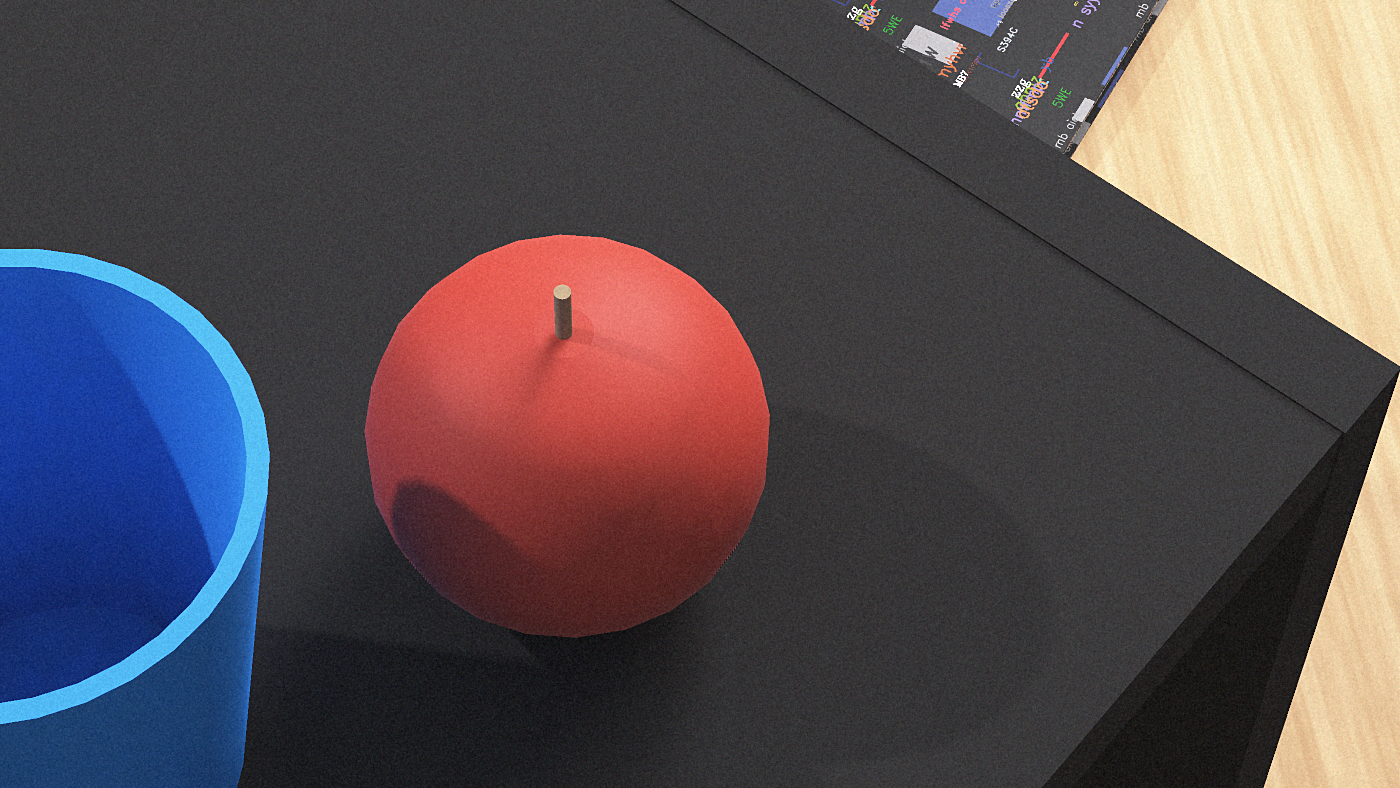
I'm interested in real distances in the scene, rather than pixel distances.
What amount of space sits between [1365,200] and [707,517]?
0.505 m

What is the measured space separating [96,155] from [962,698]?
17.3cm

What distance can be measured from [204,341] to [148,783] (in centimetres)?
6.1

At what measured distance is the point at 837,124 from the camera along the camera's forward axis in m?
0.584

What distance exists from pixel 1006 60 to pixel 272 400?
45.9 cm

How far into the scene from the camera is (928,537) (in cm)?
54.0

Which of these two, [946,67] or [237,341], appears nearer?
[237,341]

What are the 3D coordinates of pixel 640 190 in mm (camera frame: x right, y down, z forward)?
(-10, -34, 576)

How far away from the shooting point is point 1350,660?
883 mm

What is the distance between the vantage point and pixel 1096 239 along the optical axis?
1.872 ft

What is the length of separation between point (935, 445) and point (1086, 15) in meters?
0.455

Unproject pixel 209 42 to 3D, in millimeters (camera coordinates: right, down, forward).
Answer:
(-84, -60, 592)

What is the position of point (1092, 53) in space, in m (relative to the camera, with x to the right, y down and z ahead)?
(0.111, -0.096, 0.975)

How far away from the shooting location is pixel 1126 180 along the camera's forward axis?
0.965 metres

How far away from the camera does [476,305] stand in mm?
498

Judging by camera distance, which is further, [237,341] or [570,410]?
[237,341]

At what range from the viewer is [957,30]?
979 mm

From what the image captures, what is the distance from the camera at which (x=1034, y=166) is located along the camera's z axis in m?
0.579

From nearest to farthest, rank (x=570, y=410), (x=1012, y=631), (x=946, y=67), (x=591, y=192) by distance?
(x=570, y=410)
(x=1012, y=631)
(x=591, y=192)
(x=946, y=67)

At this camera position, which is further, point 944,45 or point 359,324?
point 944,45

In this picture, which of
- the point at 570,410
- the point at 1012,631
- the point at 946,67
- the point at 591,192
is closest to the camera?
the point at 570,410

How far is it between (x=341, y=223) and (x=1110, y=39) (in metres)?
0.449

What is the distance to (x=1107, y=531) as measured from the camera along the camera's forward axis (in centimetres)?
54.1
